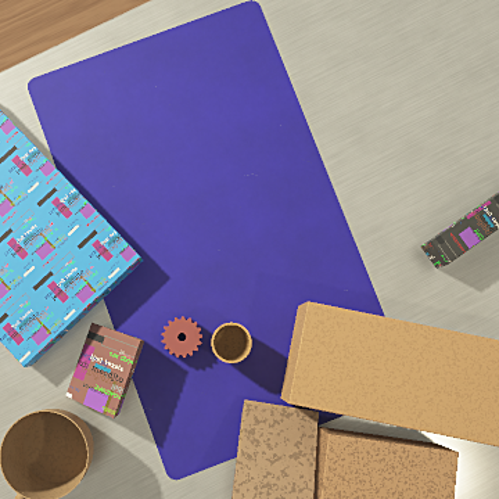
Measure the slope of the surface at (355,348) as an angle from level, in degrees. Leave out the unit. 0
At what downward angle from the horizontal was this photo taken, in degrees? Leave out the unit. 82
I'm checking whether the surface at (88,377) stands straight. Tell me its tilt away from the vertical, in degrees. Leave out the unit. 49
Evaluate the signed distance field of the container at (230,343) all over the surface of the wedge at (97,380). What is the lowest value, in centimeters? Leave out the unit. 6.6
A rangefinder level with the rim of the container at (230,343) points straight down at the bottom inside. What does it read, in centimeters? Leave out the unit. 4.4
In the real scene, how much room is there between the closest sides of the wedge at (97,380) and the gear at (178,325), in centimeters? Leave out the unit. 1.8
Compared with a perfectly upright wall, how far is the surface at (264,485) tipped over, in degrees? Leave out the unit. 59
